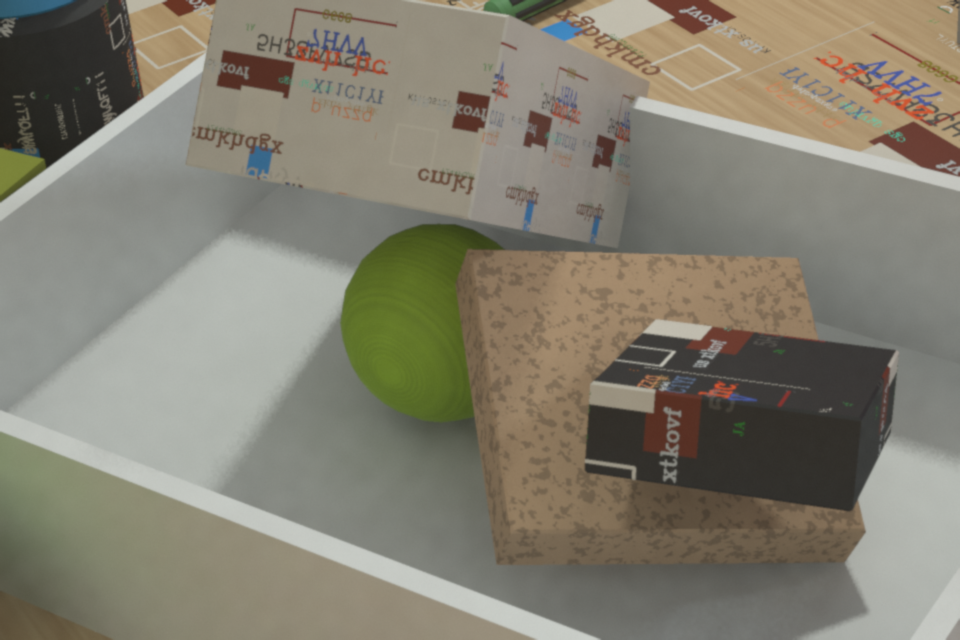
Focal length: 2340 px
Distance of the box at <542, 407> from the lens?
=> 73.5 centimetres
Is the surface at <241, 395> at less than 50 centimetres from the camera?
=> nope
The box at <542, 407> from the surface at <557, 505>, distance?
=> 3.5 centimetres
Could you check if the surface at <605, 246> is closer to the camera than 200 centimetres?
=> yep
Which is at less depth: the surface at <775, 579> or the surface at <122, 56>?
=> the surface at <775, 579>
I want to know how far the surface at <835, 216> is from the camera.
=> 82.5 centimetres
